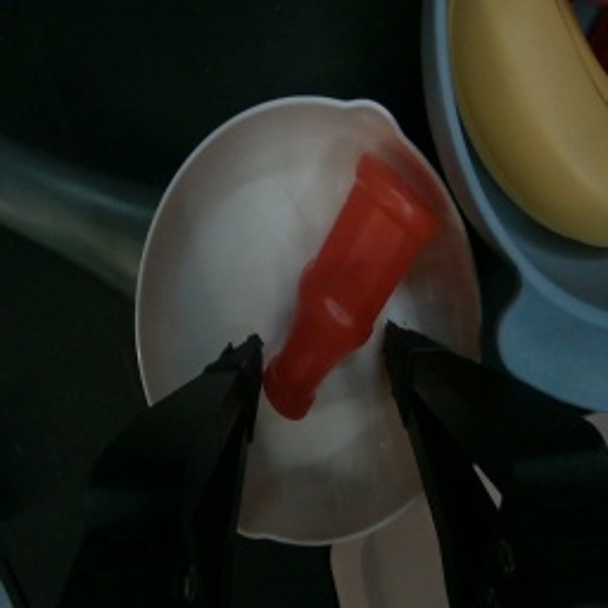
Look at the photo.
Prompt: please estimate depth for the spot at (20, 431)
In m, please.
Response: 0.181 m

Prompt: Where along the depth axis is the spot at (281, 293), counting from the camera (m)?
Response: 0.149 m

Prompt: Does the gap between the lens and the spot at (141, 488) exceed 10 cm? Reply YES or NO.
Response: NO

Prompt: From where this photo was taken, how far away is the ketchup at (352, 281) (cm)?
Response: 12.6 cm

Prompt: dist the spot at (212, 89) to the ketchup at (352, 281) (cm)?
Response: 8.2 cm

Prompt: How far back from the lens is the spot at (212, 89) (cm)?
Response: 14.8 cm

